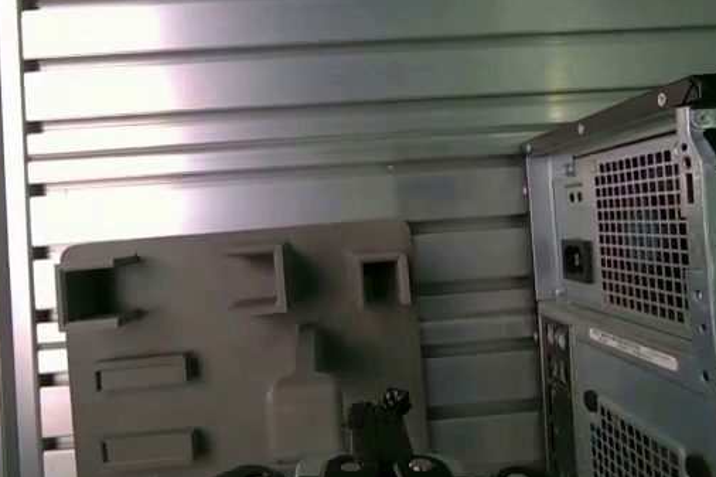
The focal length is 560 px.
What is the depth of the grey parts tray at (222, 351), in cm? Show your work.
Physical size ≈ 21.6 cm
Edge pixels: (70, 386), (420, 352)
Apparent size = √((420 - 70)² + (386 - 352)²) = 352 px
Depth = focal length × physical size / apparent size = 560 × 21.6 / 352 = 34.4 cm
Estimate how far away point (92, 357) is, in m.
0.342
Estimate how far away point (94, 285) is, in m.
0.339
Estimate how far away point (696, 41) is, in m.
0.371
